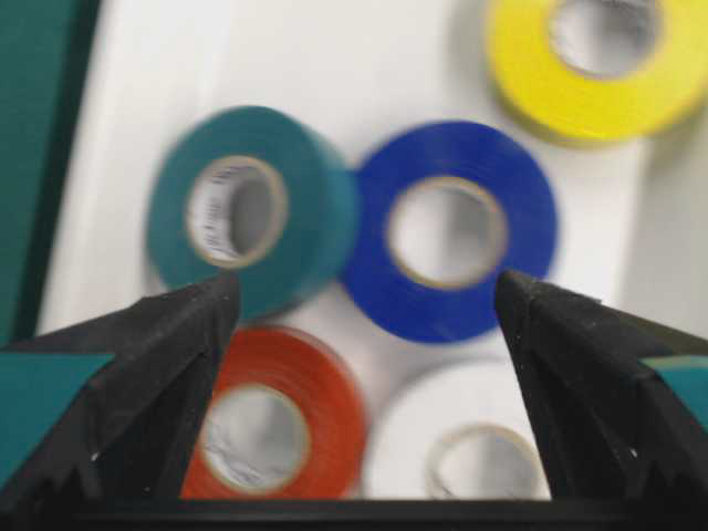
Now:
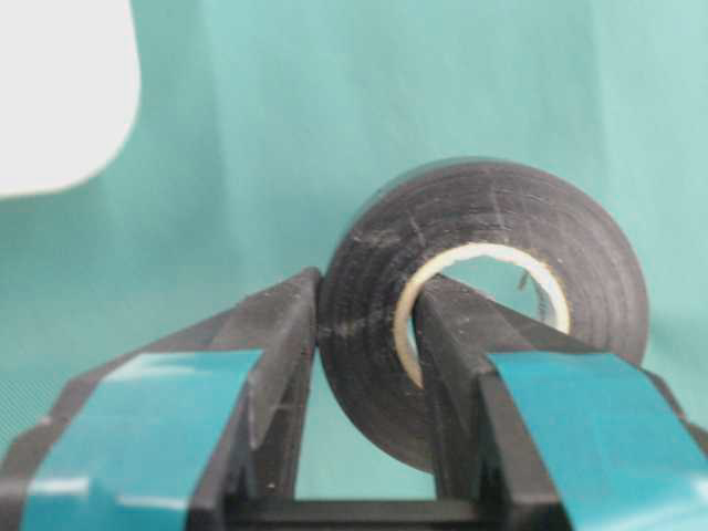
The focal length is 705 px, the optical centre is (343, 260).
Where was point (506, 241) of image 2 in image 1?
out of view
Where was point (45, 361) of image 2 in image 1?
out of view
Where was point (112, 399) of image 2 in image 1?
out of view
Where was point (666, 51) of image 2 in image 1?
out of view
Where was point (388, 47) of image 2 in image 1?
out of view
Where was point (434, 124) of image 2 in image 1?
out of view
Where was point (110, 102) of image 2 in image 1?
out of view
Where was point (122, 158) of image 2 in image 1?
out of view
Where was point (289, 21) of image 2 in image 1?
out of view
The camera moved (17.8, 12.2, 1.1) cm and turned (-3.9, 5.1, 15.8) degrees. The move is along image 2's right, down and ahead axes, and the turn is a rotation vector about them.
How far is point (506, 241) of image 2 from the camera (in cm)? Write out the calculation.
Match in image 1: out of view, so can't triangulate
Depth: about 14.8 cm
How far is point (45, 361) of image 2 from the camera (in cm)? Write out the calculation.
Match in image 1: out of view, so can't triangulate
Depth: about 24.6 cm
